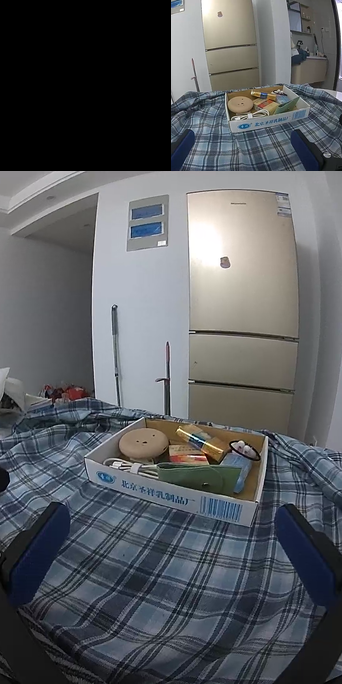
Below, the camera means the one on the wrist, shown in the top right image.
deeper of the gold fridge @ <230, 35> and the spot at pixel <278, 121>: the gold fridge @ <230, 35>
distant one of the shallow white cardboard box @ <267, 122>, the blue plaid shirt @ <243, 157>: the shallow white cardboard box
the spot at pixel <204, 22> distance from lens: 36 inches
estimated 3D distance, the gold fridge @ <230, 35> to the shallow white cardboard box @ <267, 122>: 40 inches
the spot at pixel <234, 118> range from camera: 13 inches
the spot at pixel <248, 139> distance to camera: 10 inches
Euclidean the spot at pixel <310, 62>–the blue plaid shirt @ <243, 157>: 66 inches
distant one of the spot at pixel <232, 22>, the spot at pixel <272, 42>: the spot at pixel <272, 42>
